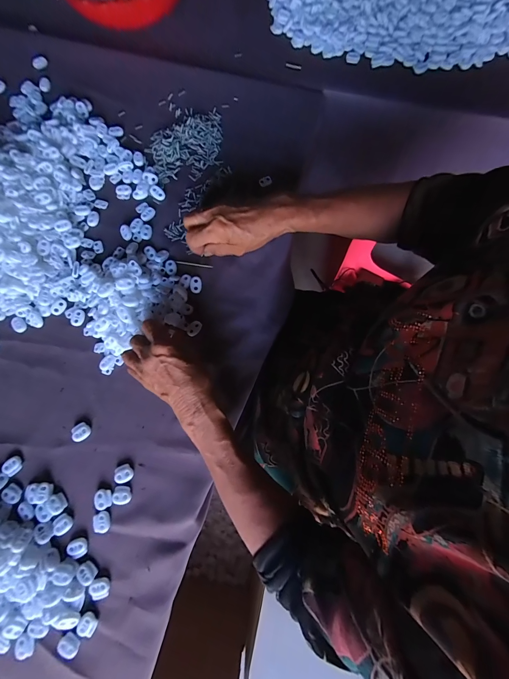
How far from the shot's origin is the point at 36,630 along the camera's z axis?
1.028ft

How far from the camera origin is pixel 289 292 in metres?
0.472

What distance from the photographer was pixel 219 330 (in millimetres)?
383

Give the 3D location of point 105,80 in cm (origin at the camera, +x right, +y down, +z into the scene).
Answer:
(-23.8, -41.4, 46.1)

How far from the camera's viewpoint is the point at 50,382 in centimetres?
37.5

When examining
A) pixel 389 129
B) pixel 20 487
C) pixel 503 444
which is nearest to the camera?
pixel 503 444

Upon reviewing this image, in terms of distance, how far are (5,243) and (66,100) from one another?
0.258 metres

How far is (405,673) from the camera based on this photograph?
0.570 feet

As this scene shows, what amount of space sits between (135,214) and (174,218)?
0.058 metres

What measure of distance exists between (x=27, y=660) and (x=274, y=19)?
96.9 cm

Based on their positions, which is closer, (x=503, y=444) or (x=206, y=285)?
(x=503, y=444)

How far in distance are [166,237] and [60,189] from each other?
16.6 centimetres

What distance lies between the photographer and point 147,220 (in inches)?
16.47

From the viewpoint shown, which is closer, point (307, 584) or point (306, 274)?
point (307, 584)

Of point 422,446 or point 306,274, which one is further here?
point 306,274

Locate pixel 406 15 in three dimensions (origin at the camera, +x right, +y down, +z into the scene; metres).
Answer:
(0.246, -0.522, 0.465)

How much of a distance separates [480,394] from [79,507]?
1.374 ft

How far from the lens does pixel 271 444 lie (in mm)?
375

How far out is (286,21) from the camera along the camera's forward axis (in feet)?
1.625

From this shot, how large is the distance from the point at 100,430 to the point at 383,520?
322 millimetres

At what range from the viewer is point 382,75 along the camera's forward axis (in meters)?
0.478

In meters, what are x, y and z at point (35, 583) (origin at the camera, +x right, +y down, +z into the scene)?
(-0.238, 0.266, 0.314)

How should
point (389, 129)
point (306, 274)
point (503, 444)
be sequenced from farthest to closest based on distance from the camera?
point (306, 274)
point (389, 129)
point (503, 444)
